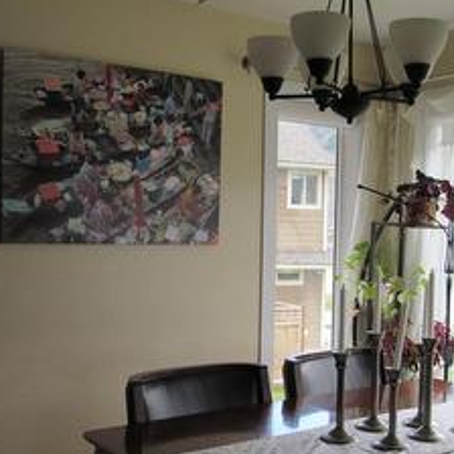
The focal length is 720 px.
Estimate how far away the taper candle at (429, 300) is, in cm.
196.6
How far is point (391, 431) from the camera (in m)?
1.946
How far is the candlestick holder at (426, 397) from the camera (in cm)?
207.0
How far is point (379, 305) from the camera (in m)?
1.986
